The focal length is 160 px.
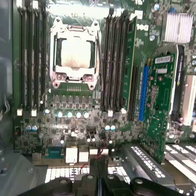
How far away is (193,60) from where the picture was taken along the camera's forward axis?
0.286m

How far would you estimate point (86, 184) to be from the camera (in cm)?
9.2

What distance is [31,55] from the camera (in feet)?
0.718

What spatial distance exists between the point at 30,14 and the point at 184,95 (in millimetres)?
269

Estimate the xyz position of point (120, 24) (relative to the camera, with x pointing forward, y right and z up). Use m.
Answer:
(0.236, 0.032, 0.106)

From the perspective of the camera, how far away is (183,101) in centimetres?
28.7

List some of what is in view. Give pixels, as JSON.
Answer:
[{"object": "cpu", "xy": [76, 53]}, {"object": "expansion card", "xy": [164, 94]}]

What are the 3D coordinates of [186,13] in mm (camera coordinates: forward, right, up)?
(265, 140, 134)

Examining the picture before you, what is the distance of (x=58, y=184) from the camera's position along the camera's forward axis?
9.2 centimetres

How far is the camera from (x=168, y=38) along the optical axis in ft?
0.874

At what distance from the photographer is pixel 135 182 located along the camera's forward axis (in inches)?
3.91

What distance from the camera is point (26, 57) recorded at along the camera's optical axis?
0.714 feet
